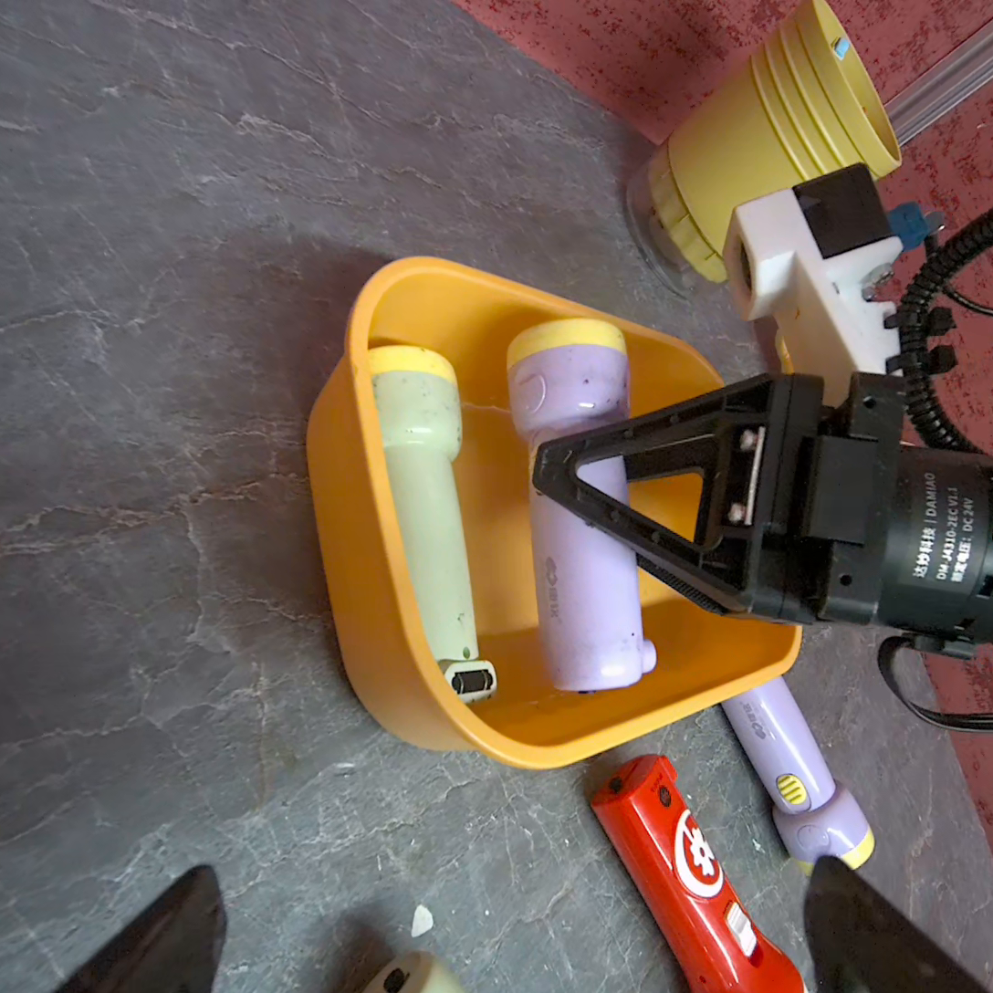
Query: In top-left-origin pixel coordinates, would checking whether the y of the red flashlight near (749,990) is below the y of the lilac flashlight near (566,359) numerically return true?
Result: no
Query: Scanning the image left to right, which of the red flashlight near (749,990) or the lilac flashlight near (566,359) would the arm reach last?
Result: the red flashlight
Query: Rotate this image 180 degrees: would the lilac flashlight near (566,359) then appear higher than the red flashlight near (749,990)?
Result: no
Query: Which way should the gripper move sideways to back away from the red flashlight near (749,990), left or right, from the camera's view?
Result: left
